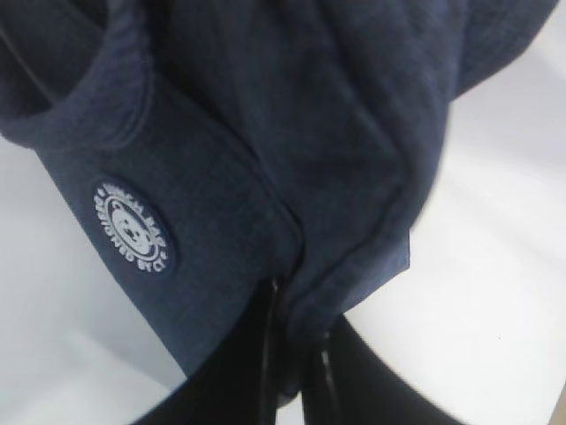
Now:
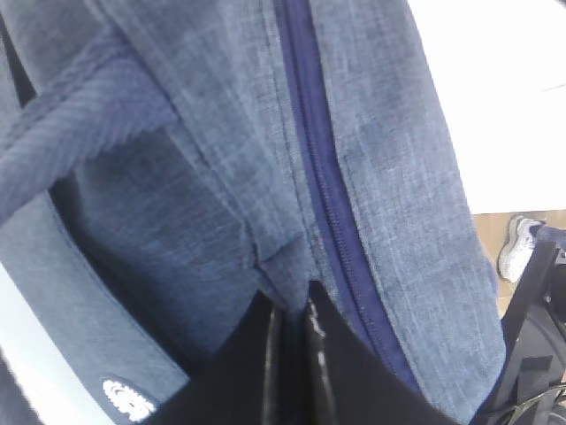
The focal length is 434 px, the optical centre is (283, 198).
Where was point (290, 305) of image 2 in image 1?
moved
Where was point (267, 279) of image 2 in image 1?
moved
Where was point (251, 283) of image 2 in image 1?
moved
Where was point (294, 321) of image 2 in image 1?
moved
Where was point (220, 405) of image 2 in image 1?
on the gripper
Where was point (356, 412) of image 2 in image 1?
on the gripper
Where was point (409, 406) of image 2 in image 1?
on the gripper
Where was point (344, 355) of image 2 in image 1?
on the gripper
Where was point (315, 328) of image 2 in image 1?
on the gripper
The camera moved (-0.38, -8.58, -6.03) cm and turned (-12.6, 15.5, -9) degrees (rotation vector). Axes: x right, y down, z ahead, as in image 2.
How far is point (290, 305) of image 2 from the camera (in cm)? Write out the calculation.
Same point in image 1: it moved, so can't triangulate
Depth by eye ≈ 9.8 cm
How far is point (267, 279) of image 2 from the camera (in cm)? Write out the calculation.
Same point in image 1: it moved, so can't triangulate
Depth by eye ≈ 9.8 cm
